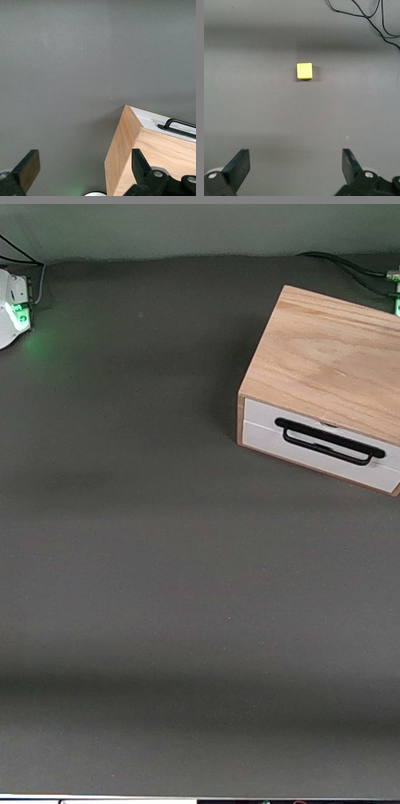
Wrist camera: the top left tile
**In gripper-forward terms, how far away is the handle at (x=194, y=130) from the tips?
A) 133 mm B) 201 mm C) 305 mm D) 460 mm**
C) 305 mm

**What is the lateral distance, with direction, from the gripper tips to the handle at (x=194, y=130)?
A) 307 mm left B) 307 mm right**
B) 307 mm right

